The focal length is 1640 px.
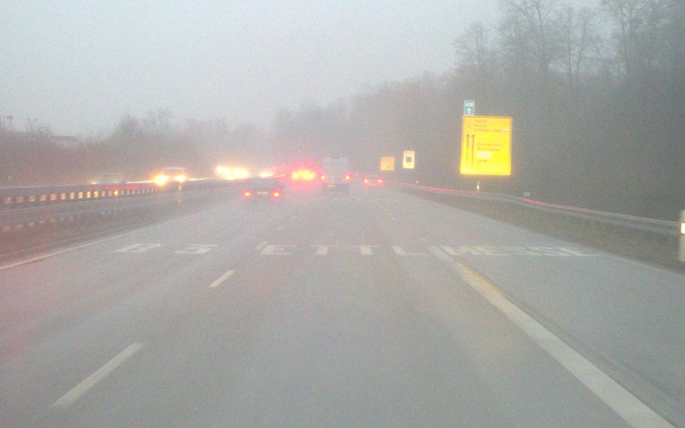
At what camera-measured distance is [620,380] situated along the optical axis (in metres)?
12.0

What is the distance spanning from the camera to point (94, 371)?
39.5 feet

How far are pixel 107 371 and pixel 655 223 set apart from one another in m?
19.2

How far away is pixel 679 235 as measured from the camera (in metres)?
29.8

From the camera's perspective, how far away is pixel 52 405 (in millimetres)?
10905

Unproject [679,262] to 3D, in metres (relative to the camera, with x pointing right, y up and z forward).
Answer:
(6.11, -0.88, 29.59)

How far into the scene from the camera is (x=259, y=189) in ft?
226

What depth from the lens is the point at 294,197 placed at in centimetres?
6878

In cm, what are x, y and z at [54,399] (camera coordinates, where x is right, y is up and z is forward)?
(-194, -124, 1107)

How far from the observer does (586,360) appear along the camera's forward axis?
13391 mm

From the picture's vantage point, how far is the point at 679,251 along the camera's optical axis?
1177 inches

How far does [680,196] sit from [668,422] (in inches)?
799

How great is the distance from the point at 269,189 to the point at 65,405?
58.0 metres

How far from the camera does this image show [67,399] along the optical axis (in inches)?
435

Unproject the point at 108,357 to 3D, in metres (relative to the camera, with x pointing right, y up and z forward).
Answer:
(-1.94, -1.17, 13.59)

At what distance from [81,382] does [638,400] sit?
3.97 meters
